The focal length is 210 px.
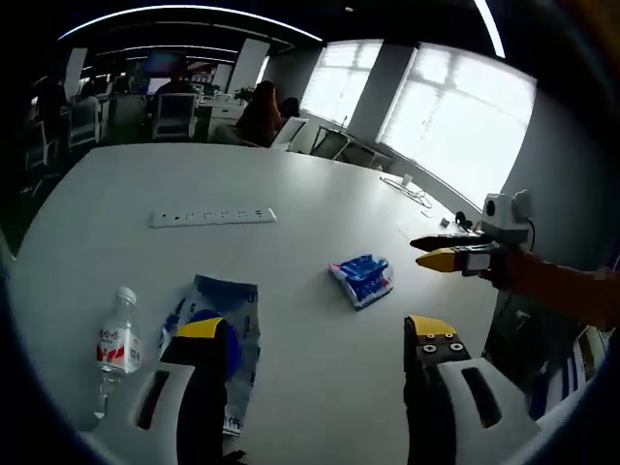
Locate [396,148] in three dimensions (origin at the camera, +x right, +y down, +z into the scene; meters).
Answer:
(1.079, -1.086, 2.397)

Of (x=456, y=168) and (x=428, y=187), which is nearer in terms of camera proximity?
(x=456, y=168)

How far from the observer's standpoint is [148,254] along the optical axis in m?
0.27

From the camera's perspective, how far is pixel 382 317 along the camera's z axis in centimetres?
35.1

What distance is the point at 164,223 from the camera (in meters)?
0.34

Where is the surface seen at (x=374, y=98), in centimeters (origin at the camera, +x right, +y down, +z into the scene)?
(86.8, -194.0, 244.6)

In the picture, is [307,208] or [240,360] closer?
[240,360]

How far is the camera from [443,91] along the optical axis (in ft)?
5.51

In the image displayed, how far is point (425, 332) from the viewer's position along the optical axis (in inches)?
3.21

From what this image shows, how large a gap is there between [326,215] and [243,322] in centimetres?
41.8

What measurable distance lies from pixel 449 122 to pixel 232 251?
254.8 centimetres

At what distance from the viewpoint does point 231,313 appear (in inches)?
9.76

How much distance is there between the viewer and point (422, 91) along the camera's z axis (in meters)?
1.90

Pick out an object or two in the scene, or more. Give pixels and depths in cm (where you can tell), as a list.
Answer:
- tissue pack [361,280]: 37.6 cm
- white table [291,184]: 70.1 cm
- flat blue pouch [246,320]: 24.6 cm
- water bottle [115,346]
- power strip [212,216]: 41.4 cm

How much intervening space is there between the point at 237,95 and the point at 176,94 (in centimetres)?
163.4

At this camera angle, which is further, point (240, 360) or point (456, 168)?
point (456, 168)

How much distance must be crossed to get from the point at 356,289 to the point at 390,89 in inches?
115.86

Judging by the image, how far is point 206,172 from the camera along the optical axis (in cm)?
56.8
